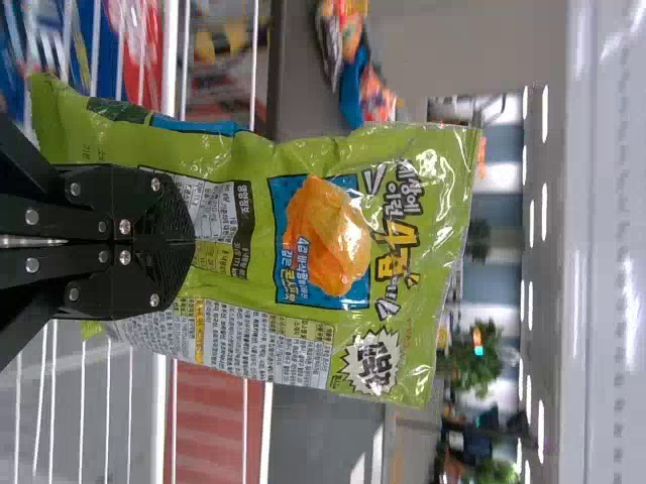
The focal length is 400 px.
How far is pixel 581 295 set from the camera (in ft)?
0.828

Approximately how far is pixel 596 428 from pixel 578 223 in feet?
0.429

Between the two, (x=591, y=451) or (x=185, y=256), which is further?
(x=591, y=451)

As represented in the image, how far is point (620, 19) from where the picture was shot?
248mm

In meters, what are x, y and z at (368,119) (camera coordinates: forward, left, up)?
(1.392, -0.145, 0.422)

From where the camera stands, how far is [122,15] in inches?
13.97

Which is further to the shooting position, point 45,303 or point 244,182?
point 244,182

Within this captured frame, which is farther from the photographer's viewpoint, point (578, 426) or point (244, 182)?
point (578, 426)

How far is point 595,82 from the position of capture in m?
0.251

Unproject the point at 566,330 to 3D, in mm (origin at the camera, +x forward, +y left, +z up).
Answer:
(255, -154, -59)

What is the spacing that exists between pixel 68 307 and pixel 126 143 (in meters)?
0.081

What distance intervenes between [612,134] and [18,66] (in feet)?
1.452

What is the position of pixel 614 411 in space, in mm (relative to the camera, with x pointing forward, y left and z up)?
(246, -179, -108)

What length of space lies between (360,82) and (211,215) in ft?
4.195

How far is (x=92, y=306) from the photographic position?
11.5 centimetres

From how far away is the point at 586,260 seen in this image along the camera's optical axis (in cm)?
25.1

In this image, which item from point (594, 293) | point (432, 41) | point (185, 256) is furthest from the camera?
point (432, 41)

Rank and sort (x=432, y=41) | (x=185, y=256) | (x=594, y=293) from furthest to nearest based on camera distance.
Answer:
(x=432, y=41) > (x=594, y=293) > (x=185, y=256)

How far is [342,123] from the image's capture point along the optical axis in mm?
1334

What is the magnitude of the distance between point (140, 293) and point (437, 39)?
1652 mm

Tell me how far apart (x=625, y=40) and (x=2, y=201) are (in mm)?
324

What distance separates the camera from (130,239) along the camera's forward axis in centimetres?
13.0

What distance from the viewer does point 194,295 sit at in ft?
0.554
